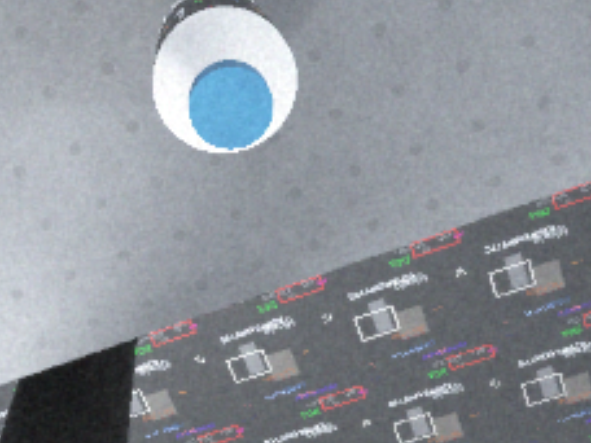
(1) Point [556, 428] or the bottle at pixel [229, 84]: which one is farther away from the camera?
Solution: point [556, 428]
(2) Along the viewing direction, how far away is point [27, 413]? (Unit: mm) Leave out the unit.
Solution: 514
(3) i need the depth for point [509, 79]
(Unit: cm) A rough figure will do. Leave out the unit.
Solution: 43
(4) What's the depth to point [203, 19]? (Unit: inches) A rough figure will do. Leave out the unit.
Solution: 12
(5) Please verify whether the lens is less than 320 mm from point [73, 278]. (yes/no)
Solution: no
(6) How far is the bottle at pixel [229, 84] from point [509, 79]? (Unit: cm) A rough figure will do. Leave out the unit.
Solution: 20
